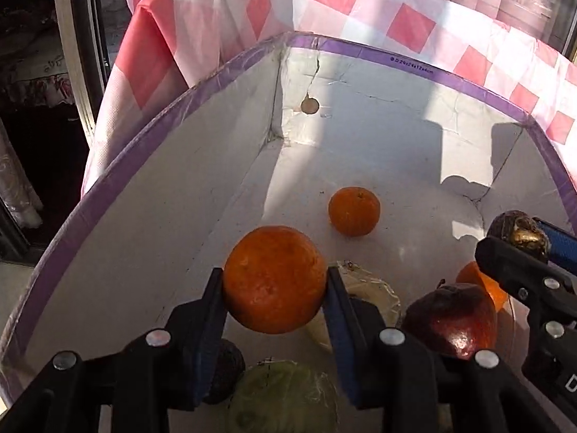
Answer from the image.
Q: Were the two exactly the same model, which would appear tinier in this gripper's view, the dark brown round fruit at column 453, row 320 or the orange at column 273, row 273?
A: the dark brown round fruit
Q: Viewed from the camera, which direction does the dark brown round fruit at column 453, row 320 move if it trades places with the orange at column 273, row 273: right or left?
A: left
Q: Between saying the red-and-white checked cloth at column 195, row 18 is on the photo's right and saying it is on the photo's left, which is the mistake, the second or the first?
A: the first
Q: If the box drawn around the orange at column 273, row 273 is expanded until it covers the dark brown round fruit at column 453, row 320 too, which vertical edge of the box stays where it was, the left or right one?
A: left
